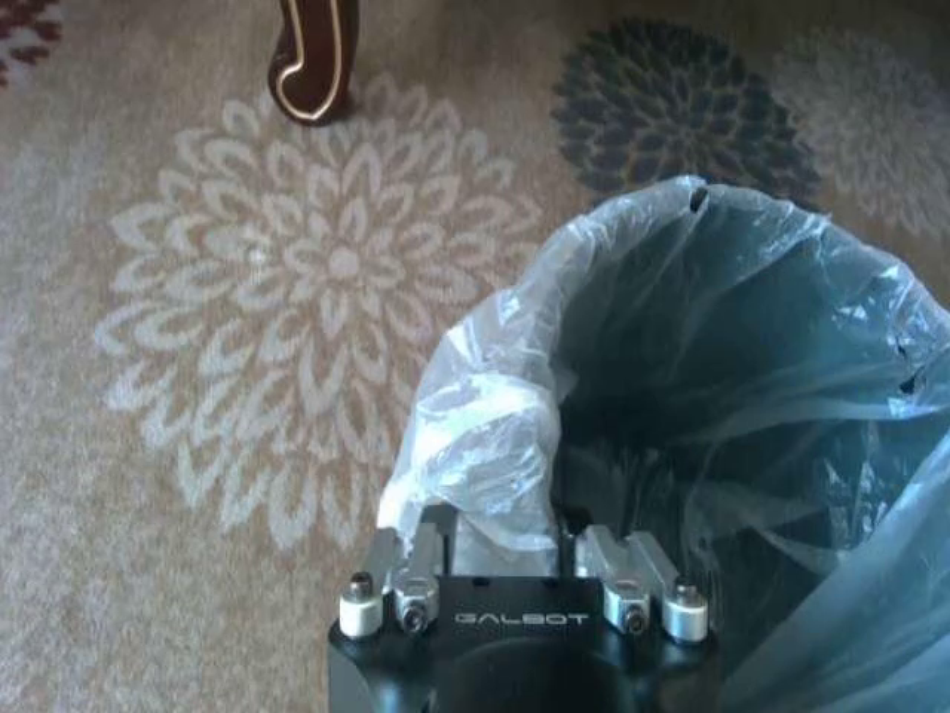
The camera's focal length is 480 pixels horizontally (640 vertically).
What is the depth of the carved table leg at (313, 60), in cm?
56.5
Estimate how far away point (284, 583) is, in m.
0.420
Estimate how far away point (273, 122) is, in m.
0.609
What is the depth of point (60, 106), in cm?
57.3
